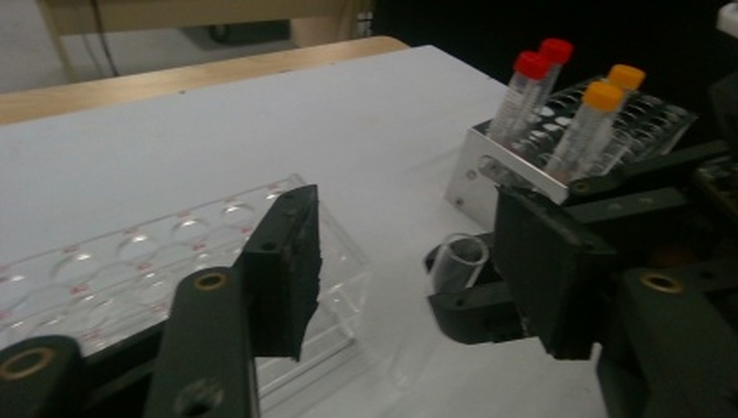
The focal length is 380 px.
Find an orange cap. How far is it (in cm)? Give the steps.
Pixel: (603, 94)
Opposite edges: (588, 89), (618, 102)
Span in the image = sqrt((618 - 588)**2 + (102 - 89)**2) = 33 px
Physical span ~ 2.0 cm
Distance = focal length * physical span / span in the image = 380 * 2.0 / 33 = 23.0 cm
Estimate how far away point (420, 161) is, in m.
0.375
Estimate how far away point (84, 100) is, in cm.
40.2
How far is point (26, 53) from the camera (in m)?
1.774
